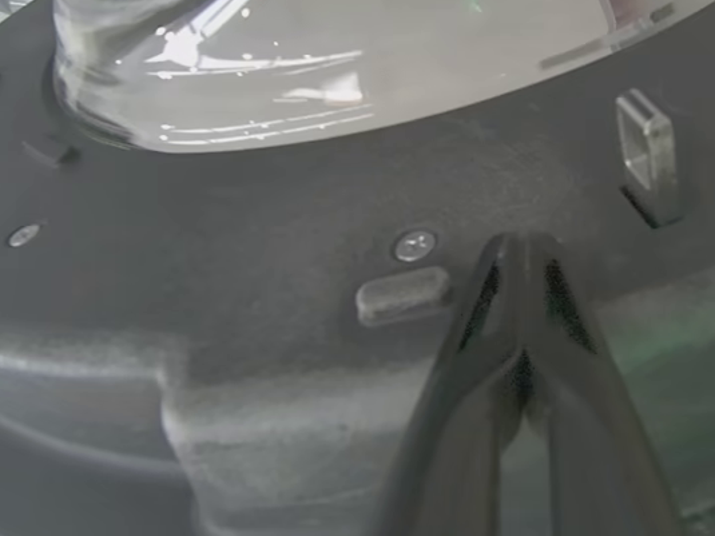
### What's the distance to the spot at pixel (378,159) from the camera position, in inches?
I'd estimate 5.7 in.

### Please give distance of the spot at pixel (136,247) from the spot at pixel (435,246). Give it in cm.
Roughly 6.7 cm in a straight line.

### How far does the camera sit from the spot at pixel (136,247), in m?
The depth is 0.153 m.

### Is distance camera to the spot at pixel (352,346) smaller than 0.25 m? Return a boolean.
True

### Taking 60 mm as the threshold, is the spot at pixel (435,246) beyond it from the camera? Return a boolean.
True

